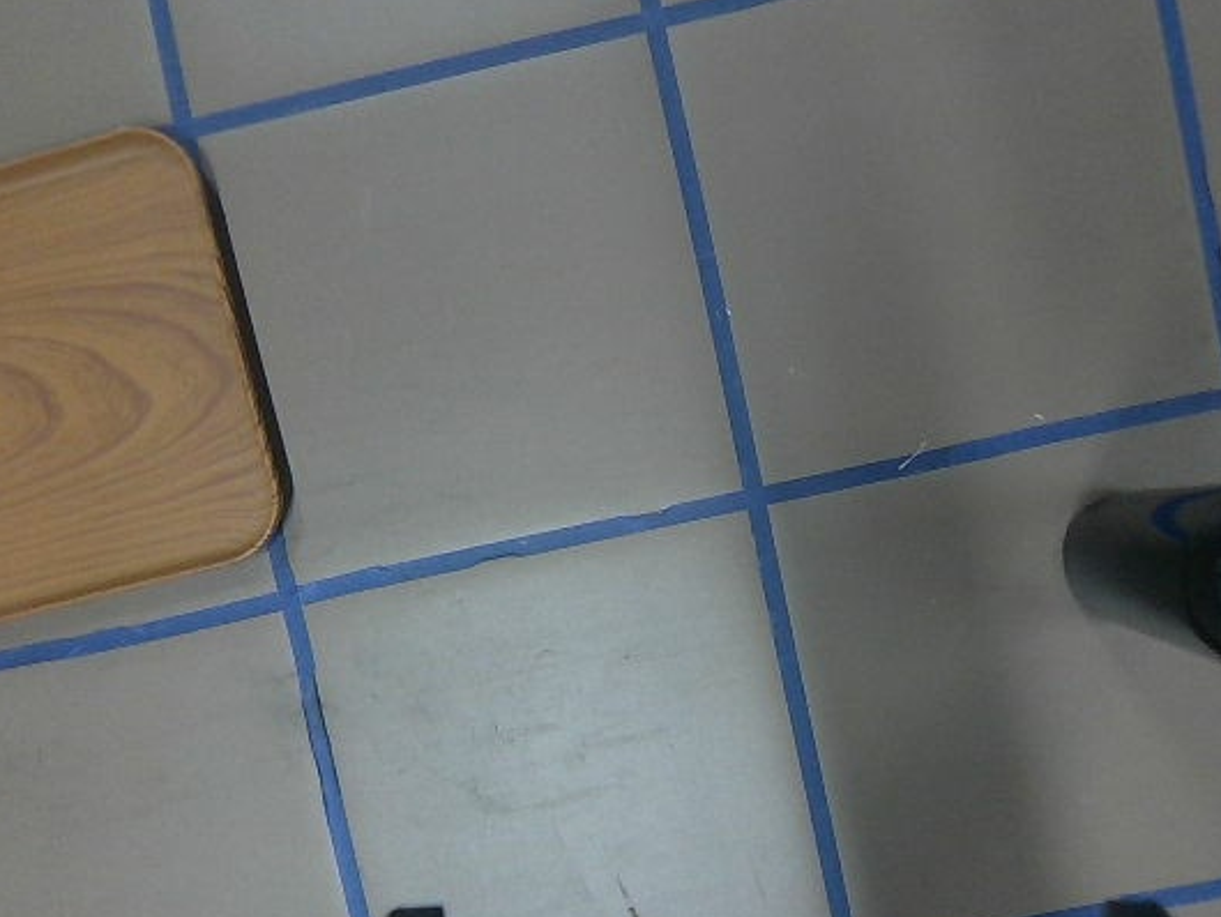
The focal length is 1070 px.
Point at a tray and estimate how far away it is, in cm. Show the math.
Location: (79, 381)
Endpoints: (16, 162), (123, 586)
Size in the image = sqrt((123 - 16)^2 + (586 - 162)^2) = 437 px
Actual size ≈ 21.9 cm
Distance from the camera = focal length * actual size / size in the image = 1070 * 21.9 / 437 = 53.6 cm
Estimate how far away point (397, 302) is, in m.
0.534
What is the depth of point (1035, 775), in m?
0.532
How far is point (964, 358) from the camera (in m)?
0.525
